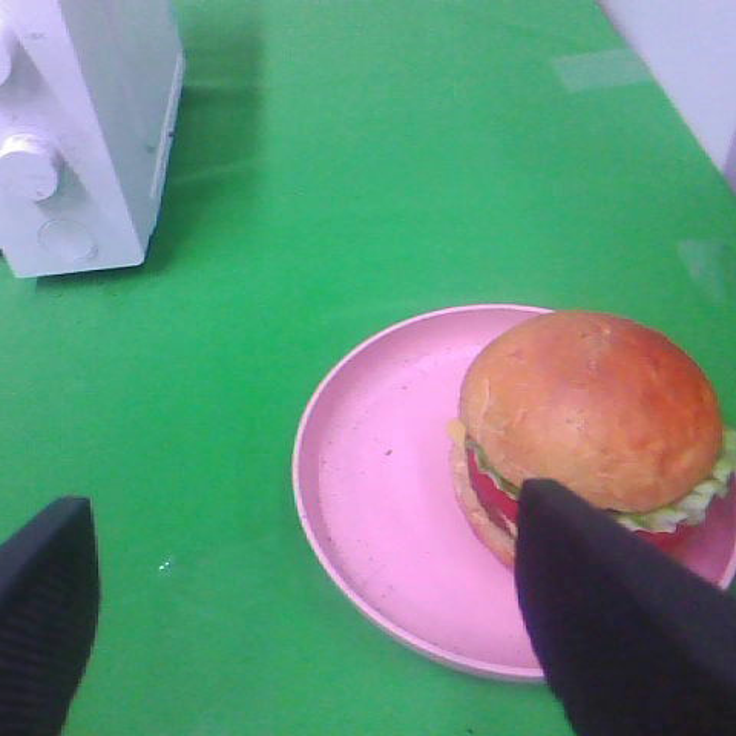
How far ahead, along the approach direction, is the burger at (586, 399) from the gripper fingers? Measure in centimetres. Format: JSON Answer: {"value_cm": 17}
How far ahead of the fingertips, along the approach axis, is the pink plate at (384, 525)? Measure in centimetres. Format: JSON Answer: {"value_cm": 23}
How far do the fingertips need to slide left or right to match up with the burger at (586, 399)? Measure in centimetres. Format: JSON Use signs: + is right. Answer: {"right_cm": 12}
Left or right: which way must the jaws travel to line up with the pink plate at (384, 525)? Format: JSON Answer: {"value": "right"}
